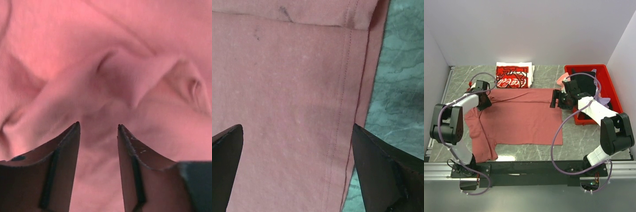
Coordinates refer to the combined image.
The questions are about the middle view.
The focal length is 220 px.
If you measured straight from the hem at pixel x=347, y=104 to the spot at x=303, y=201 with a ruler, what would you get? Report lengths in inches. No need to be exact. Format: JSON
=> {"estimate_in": 5}
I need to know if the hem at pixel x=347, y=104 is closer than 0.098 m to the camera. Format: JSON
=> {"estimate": false}
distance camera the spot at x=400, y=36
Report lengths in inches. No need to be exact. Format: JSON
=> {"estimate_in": 7}
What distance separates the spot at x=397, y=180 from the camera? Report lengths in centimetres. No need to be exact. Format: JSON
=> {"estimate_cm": 8}
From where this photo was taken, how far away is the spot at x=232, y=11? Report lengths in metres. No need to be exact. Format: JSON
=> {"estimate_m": 0.20}
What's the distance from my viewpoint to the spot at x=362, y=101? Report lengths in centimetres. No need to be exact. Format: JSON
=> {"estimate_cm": 20}
